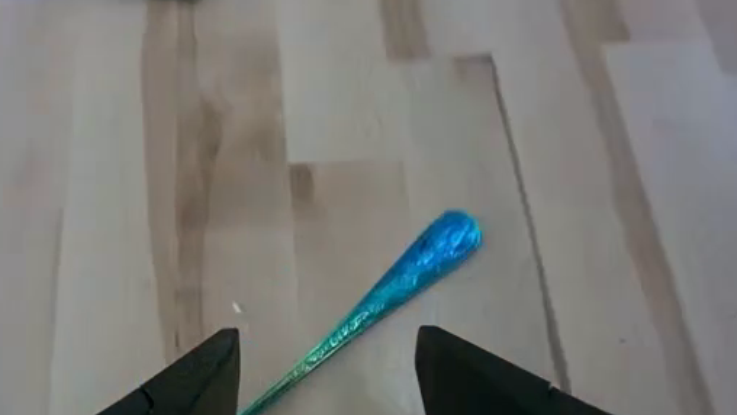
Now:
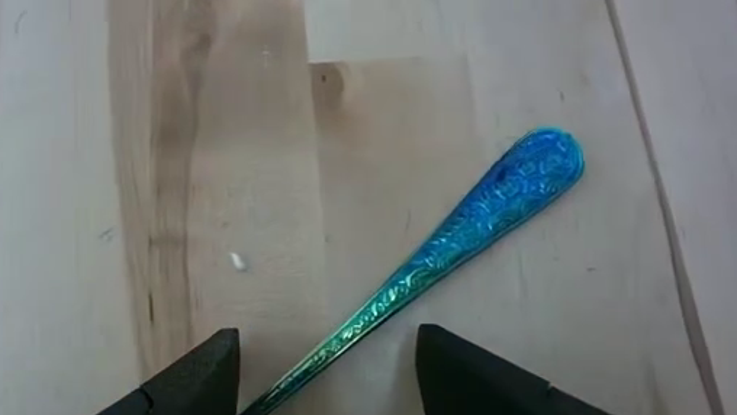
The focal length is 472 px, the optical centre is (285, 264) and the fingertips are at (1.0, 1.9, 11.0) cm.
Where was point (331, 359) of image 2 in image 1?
[300, 377]
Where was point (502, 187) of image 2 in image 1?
[424, 253]
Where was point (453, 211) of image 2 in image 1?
[389, 270]
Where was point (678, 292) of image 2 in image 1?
[548, 330]
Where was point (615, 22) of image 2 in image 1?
[511, 140]
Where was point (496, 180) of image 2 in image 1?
[420, 248]
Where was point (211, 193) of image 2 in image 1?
[218, 259]
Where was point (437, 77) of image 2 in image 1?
[381, 175]
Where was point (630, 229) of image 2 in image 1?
[514, 285]
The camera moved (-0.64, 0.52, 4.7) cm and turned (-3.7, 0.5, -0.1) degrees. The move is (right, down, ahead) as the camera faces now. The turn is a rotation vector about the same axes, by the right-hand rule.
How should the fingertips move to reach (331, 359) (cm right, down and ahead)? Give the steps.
Match in image 1: (300, 377)
Lens distortion: small
Corrected for the turn = (300, 377) rotated by (3.7, -0.5, 0.1) degrees = (296, 345)
Shift in x = 296 - 331 = -35 px
Pixels from centre = 296 - 285 = 11 px
Depth = (focal length × move right - pixels from centre × move ahead) / shift = (472 × (-0.64) - 11 × 4.7) / (-35) = (-302.08 - 51.7) / (-35) = -353.78 / (-35) = 10.1 cm
Right of the camera = (x - centre x) × depth / focal length = (331 - 285) × 10.1 / 472 = 1.0 cm
Down from the camera = (y - centre y) × depth / focal length = (359 - 264) × 10.1 / 472 = 2.0 cm
From the fingertips = (right, down, depth) - fingertips = (1.0, 2.0, 10.1) - (1.0, 1.9, 11.0) = (0.0, 0.1, -0.9) cm
Is that point where the fingertips would close? yes
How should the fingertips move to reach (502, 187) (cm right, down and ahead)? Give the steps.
Match in image 1: (424, 253)
Lens distortion: small
Corrected for the turn = (424, 253) rotated by (3.7, -0.5, 0.1) degrees = (420, 223)
Shift in x = 420 - 502 = -82 px
Pixels from centre = 420 - 285 = 135 px
Depth = (focal length × move right - pixels from centre × move ahead) / shift = (472 × (-0.64) - 135 × 4.7) / (-82) = (-302.08 - 634.5) / (-82) = -936.58 / (-82) = 11.4 cm
Right of the camera = (x - centre x) × depth / focal length = (502 - 285) × 11.4 / 472 = 5.2 cm
Down from the camera = (y - centre y) × depth / focal length = (187 - 264) × 11.4 / 472 = -1.9 cm
From the fingertips = (right, down, depth) - fingertips = (5.2, -1.9, 11.4) - (1.0, 1.9, 11.0) = (4.2, -3.8, 0.4) cm
Is that point where the fingertips would close? no
